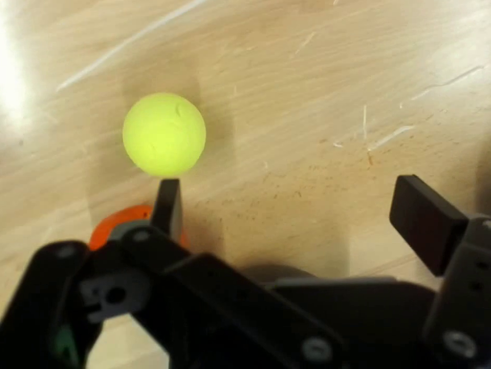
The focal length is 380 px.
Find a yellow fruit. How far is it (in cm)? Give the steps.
Pixel: (164, 134)
Edges: (130, 109), (197, 159)
Span in the image = √((197 − 130)² + (159 − 109)²) = 84 px
True span ≈ 5.7 cm
Distance = focal length × true span ÷ span in the image = 380 × 5.7 ÷ 84 = 25.8 cm
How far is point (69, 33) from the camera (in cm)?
29.7
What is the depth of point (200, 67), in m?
0.30
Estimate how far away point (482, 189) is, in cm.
32.7
